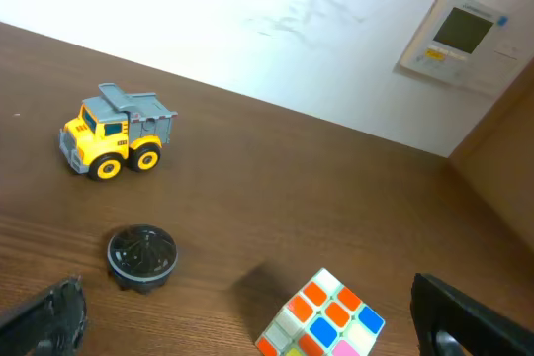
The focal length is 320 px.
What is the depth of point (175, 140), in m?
0.414
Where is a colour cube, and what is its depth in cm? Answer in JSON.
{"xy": [325, 324], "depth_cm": 20.5}
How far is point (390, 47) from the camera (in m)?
0.548
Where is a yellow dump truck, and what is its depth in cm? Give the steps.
Pixel: (117, 133)
Opposite edges: (71, 119), (161, 147)
Apparent size = sqrt((161 - 71)**2 + (147 - 119)**2) = 94 px
Physical size ~ 9.1 cm
Distance = focal length * physical size / apparent size = 320 * 9.1 / 94 = 31.0 cm
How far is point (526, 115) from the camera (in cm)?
54.1
